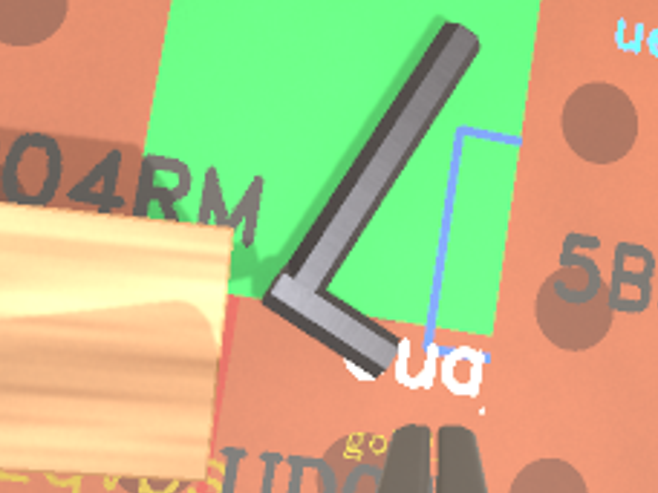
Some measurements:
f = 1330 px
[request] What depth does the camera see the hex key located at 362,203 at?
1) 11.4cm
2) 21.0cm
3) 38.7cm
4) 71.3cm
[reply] 2
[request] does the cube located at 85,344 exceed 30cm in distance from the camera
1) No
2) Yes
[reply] 1
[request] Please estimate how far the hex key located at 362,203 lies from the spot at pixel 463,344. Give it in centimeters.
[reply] 3.0cm
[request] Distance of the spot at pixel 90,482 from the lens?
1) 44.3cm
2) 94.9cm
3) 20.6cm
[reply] 3
